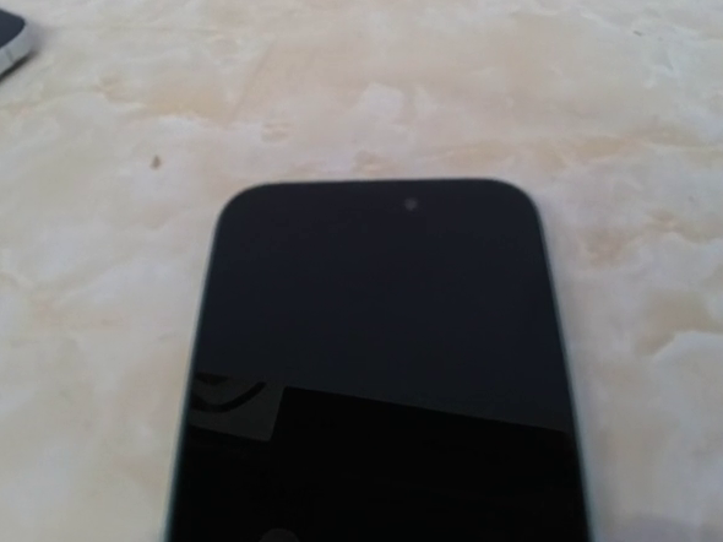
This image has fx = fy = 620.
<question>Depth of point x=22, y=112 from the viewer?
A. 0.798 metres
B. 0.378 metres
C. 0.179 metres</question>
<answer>C</answer>
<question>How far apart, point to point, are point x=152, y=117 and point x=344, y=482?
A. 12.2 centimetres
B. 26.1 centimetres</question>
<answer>A</answer>
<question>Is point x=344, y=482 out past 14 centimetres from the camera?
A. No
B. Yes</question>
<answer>A</answer>
